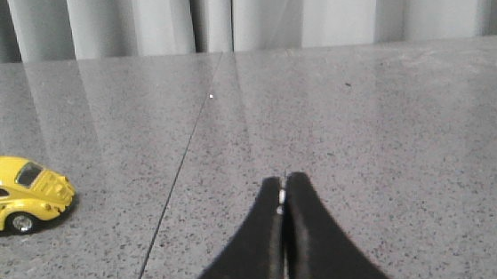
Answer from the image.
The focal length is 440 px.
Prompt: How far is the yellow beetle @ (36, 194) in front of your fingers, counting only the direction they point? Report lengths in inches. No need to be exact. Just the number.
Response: 6

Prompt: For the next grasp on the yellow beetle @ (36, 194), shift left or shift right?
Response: left

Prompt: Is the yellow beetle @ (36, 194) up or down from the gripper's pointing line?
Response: down

